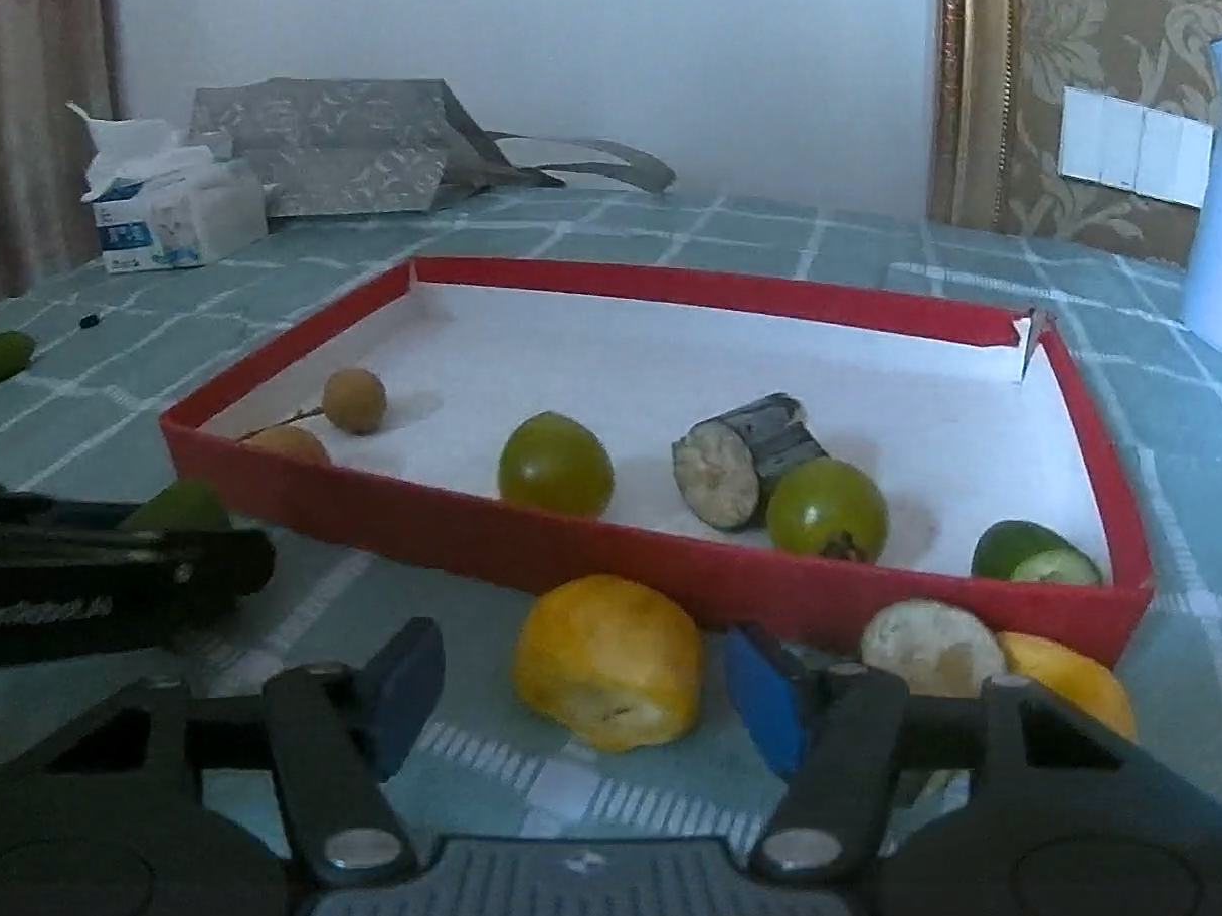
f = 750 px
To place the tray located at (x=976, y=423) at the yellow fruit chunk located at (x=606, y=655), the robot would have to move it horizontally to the left in the image.
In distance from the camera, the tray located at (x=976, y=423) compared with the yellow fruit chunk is farther.
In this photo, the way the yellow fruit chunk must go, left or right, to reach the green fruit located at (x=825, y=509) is right.
